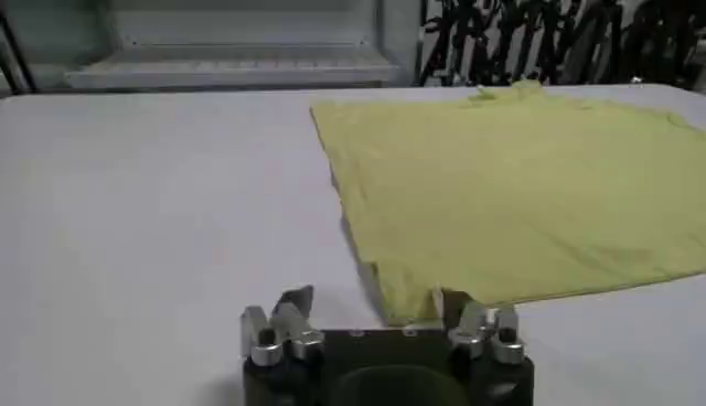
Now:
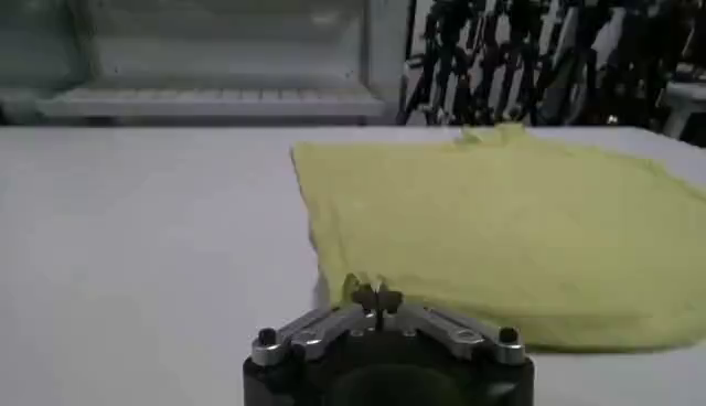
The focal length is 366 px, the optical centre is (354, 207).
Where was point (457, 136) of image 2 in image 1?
[474, 94]
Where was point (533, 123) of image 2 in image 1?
[552, 83]
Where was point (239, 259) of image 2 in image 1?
[272, 200]
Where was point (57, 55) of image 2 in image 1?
[80, 28]
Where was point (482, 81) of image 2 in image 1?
[500, 43]
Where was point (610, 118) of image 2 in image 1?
[634, 79]
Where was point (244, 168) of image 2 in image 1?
[269, 125]
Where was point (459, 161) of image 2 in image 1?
[476, 117]
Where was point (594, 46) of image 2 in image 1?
[619, 3]
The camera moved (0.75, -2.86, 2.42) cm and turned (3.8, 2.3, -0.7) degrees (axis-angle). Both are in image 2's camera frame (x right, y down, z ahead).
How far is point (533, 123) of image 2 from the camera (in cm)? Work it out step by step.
Same point in image 1: (552, 83)
Lens distortion: small
Without the rotation = (552, 83) rotated by (-3.8, -2.3, 0.7) degrees = (531, 114)
Shift in y = 114 - 123 = -9 px, too small to triangulate
Depth ~ 141.9 cm
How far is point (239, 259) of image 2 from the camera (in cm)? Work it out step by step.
Same point in image 1: (272, 200)
Lens distortion: small
Without the rotation = (272, 200) rotated by (-3.8, -2.3, 0.7) degrees = (256, 223)
Shift in y = 223 - 259 = -36 px
Pixels from centre = 223 - 207 = 16 px
Depth = (focal length * move down - pixels from centre * move ahead) / shift = (366 * (-2.86) - 16 * 2.42) / (-36) = (-1046.76 - 38.72) / (-36) = -1085.48 / (-36) = 30.2 cm
